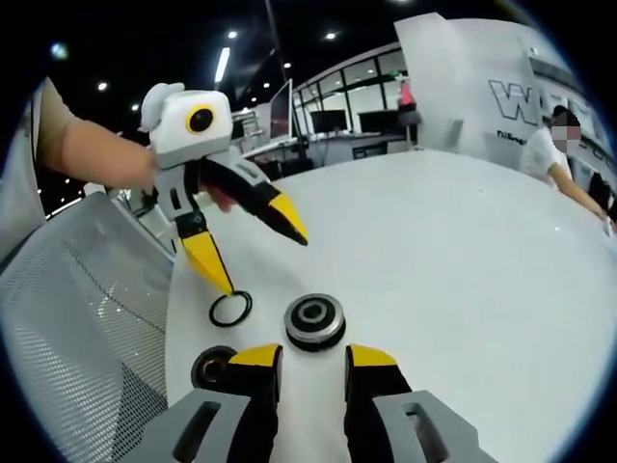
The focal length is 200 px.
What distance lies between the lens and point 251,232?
1.026 ft

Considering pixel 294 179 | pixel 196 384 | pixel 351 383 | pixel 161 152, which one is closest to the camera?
pixel 351 383

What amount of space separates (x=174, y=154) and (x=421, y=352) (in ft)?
0.81

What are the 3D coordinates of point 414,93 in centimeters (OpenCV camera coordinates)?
(112.4, -165.6, 155.2)

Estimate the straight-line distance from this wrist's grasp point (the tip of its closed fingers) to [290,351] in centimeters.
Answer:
2.5

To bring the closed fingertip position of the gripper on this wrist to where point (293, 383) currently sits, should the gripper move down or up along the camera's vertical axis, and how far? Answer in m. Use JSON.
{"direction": "down", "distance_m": 0.029}

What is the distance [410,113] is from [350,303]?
7.918 ft

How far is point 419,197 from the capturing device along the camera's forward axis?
33.6 centimetres

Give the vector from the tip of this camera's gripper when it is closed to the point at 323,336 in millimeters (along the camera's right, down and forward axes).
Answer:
(4, -3, -4)

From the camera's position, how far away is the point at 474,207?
0.889ft

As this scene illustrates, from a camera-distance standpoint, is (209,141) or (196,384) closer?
(196,384)

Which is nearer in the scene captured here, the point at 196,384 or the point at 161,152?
the point at 196,384

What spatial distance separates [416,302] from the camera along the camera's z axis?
14.9cm

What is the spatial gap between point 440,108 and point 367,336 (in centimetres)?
223.4

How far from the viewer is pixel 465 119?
118.3 centimetres

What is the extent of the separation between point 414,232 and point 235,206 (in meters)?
0.38

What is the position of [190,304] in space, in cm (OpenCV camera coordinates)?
(-13.1, 6.5, 18.8)

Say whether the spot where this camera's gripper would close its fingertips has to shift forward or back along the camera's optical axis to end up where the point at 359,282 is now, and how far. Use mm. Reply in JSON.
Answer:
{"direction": "forward", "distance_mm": 58}

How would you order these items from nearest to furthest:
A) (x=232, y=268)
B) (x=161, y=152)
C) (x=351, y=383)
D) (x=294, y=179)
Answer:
(x=351, y=383) → (x=161, y=152) → (x=232, y=268) → (x=294, y=179)

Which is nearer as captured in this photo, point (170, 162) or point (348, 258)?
point (170, 162)

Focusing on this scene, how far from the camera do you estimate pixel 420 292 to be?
0.16m

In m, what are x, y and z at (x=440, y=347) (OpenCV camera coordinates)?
(0.091, 0.072, 0.109)

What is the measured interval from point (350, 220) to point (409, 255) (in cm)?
11.2

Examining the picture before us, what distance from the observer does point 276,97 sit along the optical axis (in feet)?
2.36

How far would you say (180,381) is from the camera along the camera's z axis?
0.11 m

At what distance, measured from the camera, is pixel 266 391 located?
64mm

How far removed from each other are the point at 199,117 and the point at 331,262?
0.628 ft
